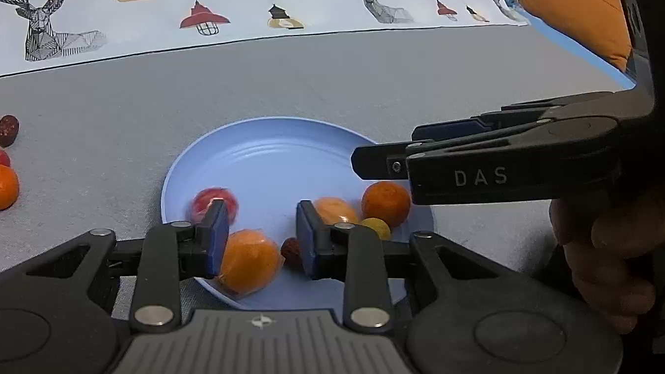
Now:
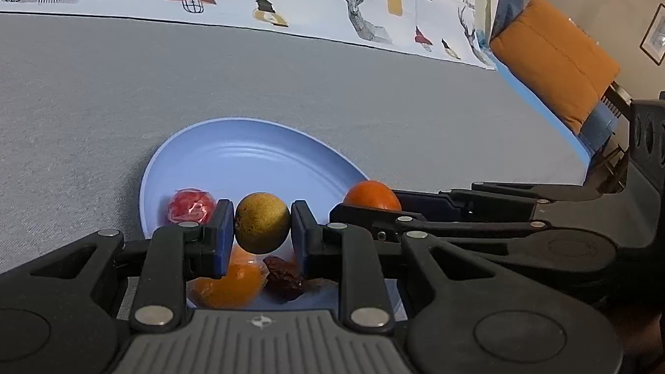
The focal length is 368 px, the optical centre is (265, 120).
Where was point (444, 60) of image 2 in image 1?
[471, 26]
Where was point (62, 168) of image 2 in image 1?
[97, 190]
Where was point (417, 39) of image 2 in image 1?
[440, 12]
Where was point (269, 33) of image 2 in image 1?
[287, 38]
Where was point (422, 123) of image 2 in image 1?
[452, 90]
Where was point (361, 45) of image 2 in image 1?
[382, 29]
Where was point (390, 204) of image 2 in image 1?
moved
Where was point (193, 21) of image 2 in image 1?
[211, 43]
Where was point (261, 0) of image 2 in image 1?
[273, 9]
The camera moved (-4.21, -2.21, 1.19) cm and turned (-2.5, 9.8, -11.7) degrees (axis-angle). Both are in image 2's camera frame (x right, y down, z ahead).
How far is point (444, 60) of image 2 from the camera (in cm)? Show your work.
In image 1: (471, 26)
Lens distortion: too large to triangulate
Depth ≈ 87.9 cm
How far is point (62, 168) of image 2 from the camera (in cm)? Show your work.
In image 1: (97, 190)
Lens distortion: too large to triangulate
Depth ≈ 23.2 cm
